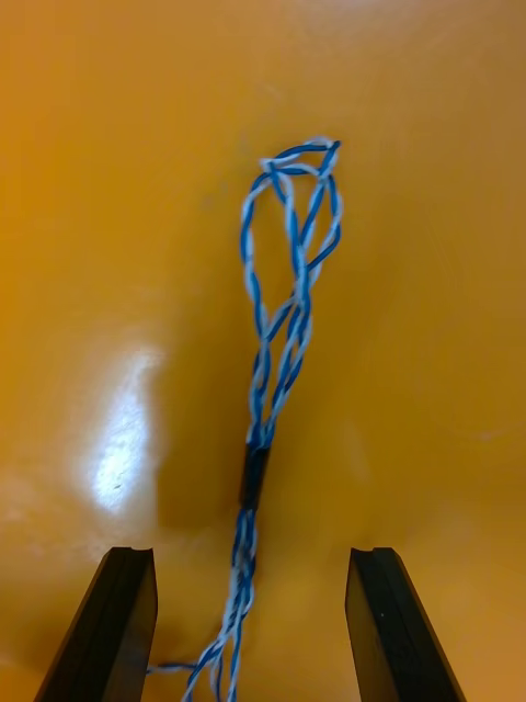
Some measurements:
Work out whether pixel (x=186, y=68) or the short black sleeve seen at (x=255, y=475) is the more distant one. the short black sleeve seen at (x=255, y=475)
Work out whether pixel (x=505, y=600) or pixel (x=114, y=177) is the more distant one. pixel (x=505, y=600)
Work out whether pixel (x=208, y=539) or pixel (x=482, y=109) is the more distant one. pixel (x=208, y=539)
Would pixel (x=506, y=93) be more than 20 centimetres from the camera in this shot? no
Tell me the distance from the camera to pixel (x=239, y=432). No need to be exact. Write numbers in words. eleven centimetres
